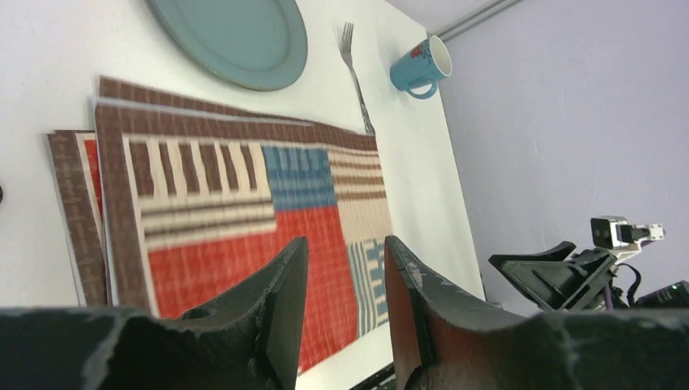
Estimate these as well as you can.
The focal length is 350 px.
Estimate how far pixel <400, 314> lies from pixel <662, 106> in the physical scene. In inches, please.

About 33.0 inches.

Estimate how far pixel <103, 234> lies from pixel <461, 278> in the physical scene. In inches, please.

About 25.8 inches.

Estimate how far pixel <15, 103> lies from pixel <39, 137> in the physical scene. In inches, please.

About 1.1 inches.

